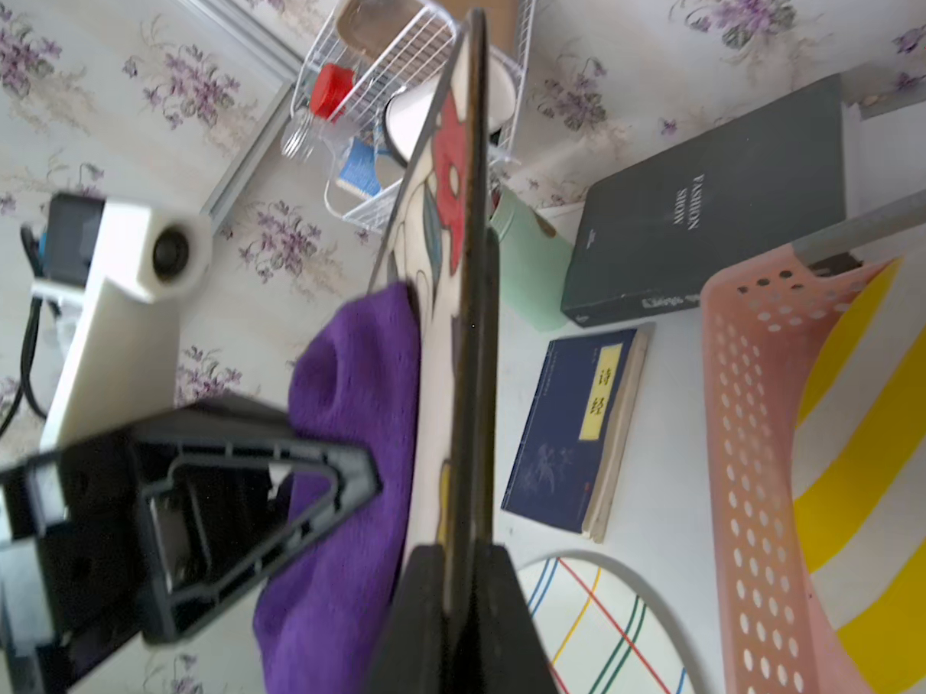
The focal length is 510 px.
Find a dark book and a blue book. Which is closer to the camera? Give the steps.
Dark book: at (746, 188), depth ≈ 45.3 cm
Blue book: at (573, 442), depth ≈ 50.2 cm
Compare the depths: 45.3 < 50.2
Closer: dark book
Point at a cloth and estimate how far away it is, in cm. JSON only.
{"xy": [354, 385], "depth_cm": 16.9}
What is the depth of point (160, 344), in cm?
19.6
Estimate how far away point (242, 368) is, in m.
0.737
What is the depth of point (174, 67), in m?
0.714
